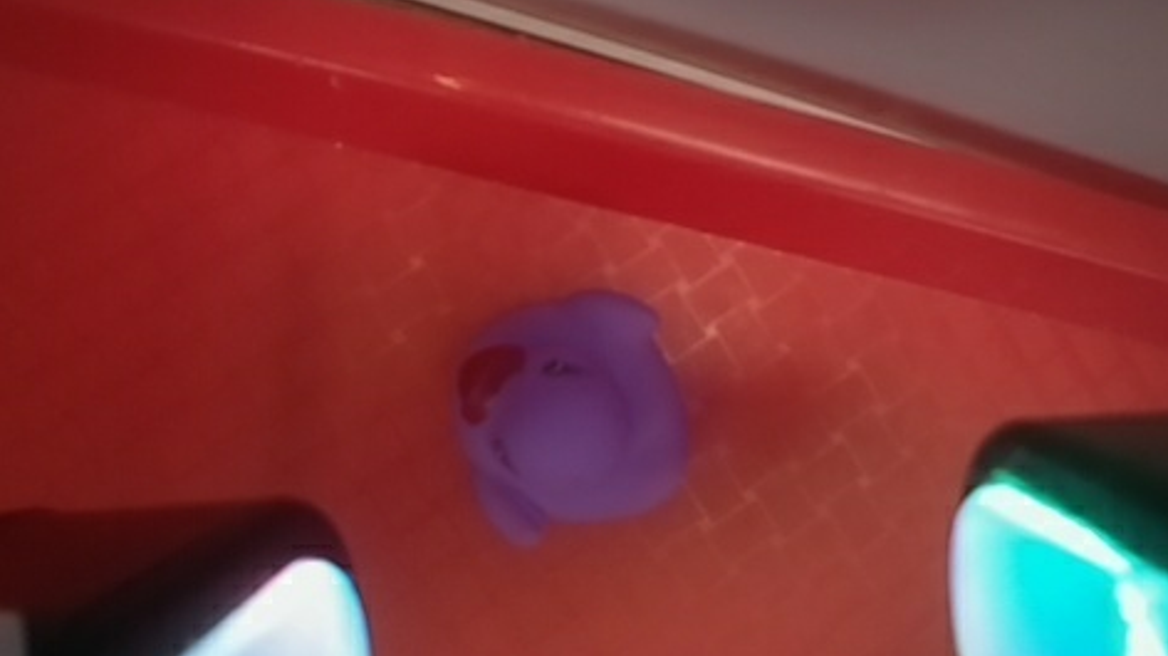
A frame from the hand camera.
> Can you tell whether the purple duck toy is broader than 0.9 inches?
yes
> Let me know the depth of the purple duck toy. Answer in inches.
That's 5.9 inches.
